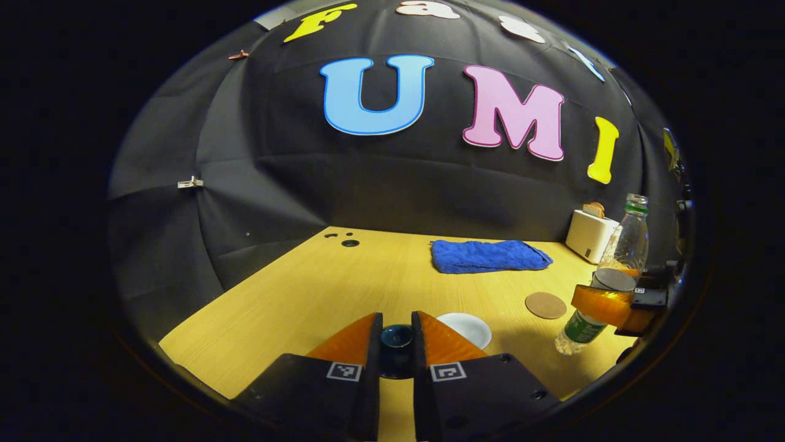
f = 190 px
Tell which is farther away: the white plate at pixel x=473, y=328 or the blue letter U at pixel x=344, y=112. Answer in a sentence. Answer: Of the pair the white plate at pixel x=473, y=328 and the blue letter U at pixel x=344, y=112, the one farther out is the blue letter U.
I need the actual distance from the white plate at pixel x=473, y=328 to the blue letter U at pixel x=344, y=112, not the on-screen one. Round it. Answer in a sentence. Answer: Going straight from the white plate at pixel x=473, y=328 to the blue letter U at pixel x=344, y=112 covers 62 cm.
